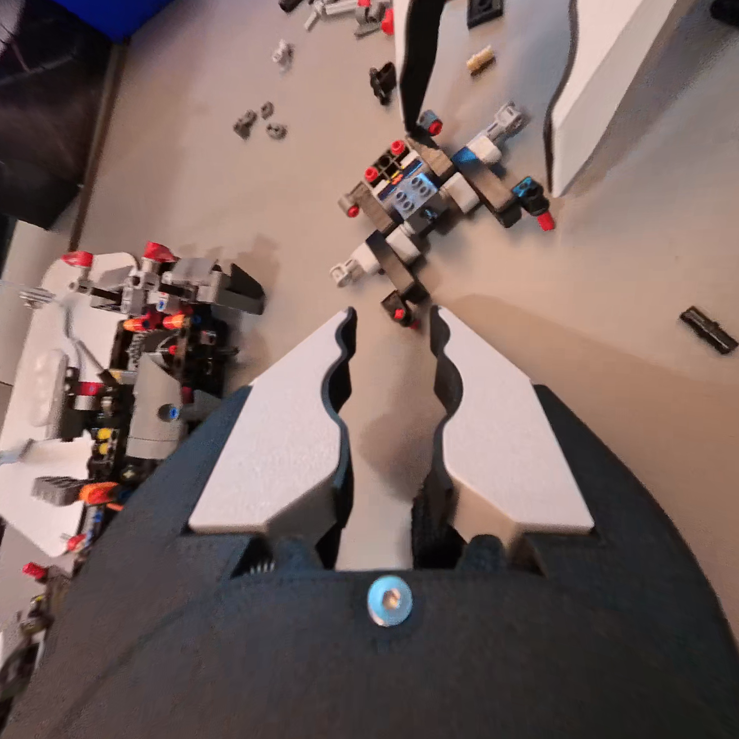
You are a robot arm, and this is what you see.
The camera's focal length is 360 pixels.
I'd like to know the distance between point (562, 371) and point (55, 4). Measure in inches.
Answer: about 21.2in
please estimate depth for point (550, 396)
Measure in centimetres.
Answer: about 8.7cm
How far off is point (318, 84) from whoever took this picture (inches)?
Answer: about 8.2in
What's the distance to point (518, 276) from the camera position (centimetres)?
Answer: about 13.5cm
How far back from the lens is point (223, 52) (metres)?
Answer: about 0.268m
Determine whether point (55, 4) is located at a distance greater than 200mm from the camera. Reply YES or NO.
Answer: YES
